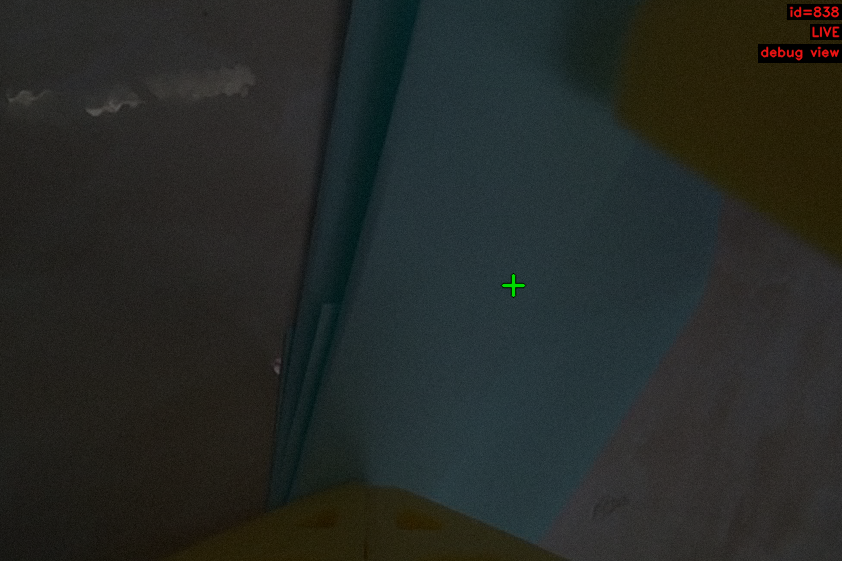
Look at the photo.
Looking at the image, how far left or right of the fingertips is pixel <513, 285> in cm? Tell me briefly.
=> Something like 2.1 cm to the right.
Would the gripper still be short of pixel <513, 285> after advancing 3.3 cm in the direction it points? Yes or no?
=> No
